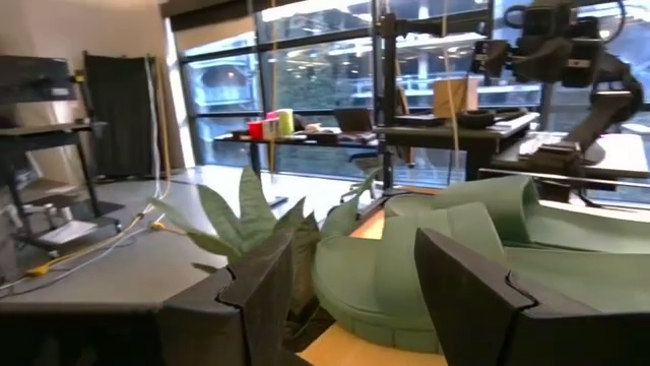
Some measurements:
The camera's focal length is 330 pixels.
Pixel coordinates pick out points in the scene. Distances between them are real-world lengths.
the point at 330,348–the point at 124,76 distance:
4.28 m.
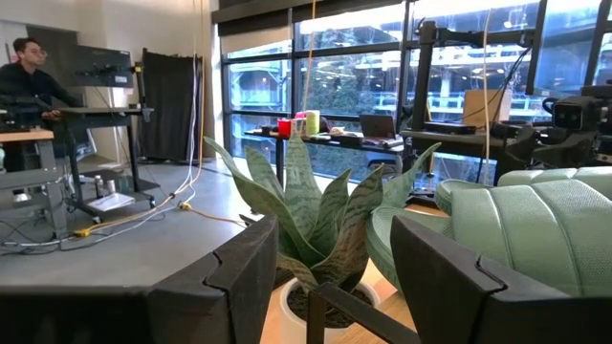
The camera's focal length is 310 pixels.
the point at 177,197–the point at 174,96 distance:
1.51 m.
